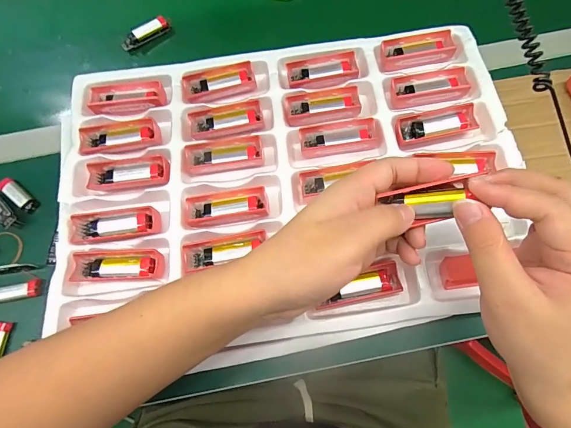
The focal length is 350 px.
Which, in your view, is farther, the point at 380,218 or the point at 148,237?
the point at 148,237

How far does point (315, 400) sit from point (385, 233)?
33.3 centimetres

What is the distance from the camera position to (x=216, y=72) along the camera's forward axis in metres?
0.418

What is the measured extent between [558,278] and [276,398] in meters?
0.382

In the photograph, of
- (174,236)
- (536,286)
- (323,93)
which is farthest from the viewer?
(323,93)

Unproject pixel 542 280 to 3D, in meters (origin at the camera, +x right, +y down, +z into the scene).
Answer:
(0.150, 0.039, 0.195)

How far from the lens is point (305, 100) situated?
388 millimetres

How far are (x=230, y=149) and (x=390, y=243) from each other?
0.663 ft

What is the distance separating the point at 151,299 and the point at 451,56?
38.9 centimetres

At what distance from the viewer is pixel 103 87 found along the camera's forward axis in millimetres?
427

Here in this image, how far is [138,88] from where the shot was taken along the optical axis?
420 mm

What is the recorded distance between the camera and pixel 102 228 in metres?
0.364

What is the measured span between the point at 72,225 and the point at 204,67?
0.222 meters

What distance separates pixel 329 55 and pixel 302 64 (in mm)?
33

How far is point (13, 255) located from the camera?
42.4cm

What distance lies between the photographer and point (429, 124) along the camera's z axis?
0.356 m

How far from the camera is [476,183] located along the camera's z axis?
8.22 inches

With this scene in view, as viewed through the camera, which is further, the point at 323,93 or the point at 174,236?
the point at 323,93

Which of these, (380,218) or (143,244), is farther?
(143,244)

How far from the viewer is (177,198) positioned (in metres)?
0.362

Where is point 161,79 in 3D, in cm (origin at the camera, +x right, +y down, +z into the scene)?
(-14.2, -15.5, 42.1)

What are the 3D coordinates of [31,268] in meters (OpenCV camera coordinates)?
(-0.271, 0.059, 0.403)

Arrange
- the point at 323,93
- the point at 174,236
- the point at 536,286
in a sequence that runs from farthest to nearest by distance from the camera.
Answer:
1. the point at 323,93
2. the point at 174,236
3. the point at 536,286
